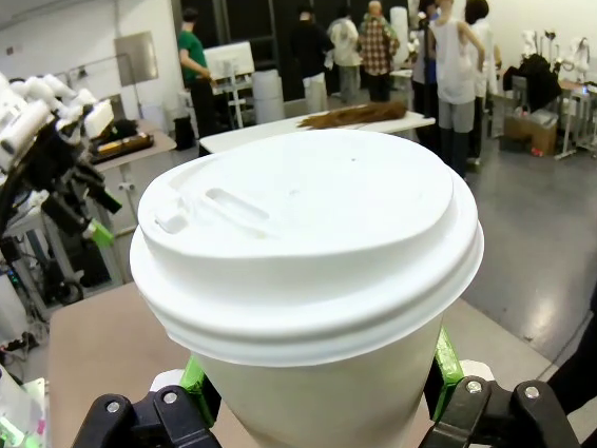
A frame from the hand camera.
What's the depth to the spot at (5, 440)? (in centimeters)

57.8 cm

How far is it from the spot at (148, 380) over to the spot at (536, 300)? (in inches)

81.2 in

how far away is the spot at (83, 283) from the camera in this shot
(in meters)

2.271 m

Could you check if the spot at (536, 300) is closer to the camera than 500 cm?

yes

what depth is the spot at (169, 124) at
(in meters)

5.690 m

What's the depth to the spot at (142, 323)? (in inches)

30.5 in

